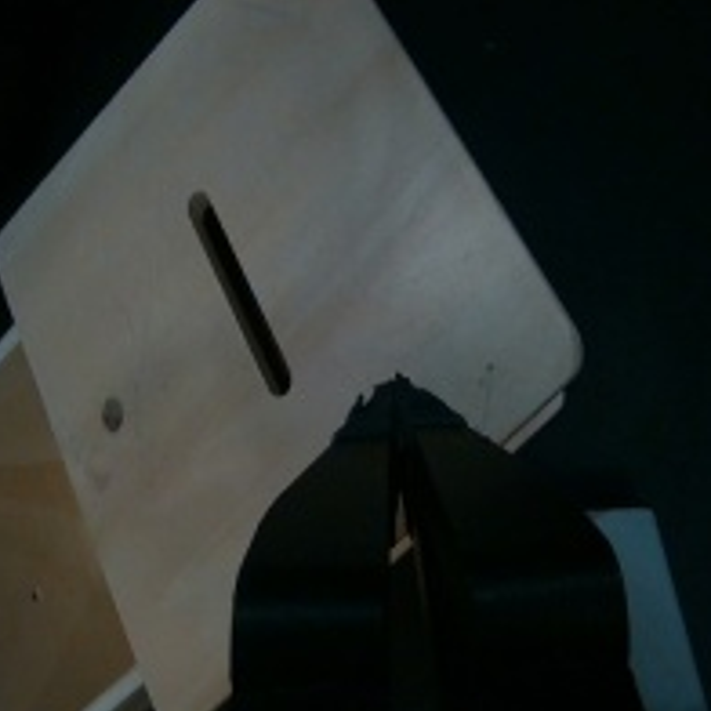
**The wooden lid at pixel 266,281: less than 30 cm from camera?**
yes

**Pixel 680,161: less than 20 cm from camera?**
no

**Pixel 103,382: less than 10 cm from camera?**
no

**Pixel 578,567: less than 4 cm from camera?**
no

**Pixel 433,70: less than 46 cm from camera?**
yes

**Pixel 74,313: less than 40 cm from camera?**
yes

